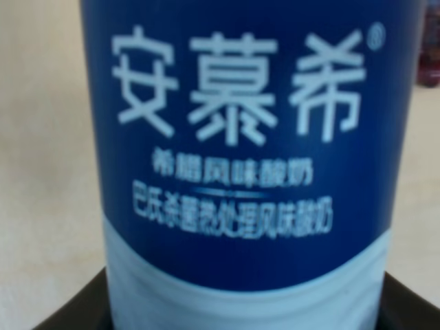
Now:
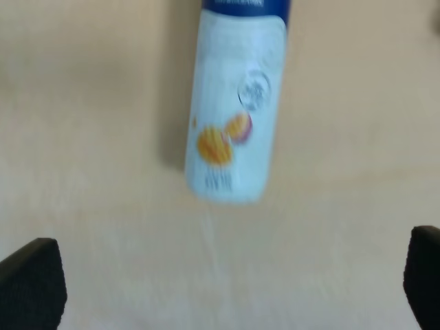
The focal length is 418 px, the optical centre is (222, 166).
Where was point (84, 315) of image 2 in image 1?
out of view
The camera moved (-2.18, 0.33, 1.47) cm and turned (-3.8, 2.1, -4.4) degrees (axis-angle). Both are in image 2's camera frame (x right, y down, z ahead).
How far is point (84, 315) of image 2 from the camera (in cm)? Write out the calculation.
Same point in image 1: out of view, so can't triangulate
Depth ~ 30.9 cm
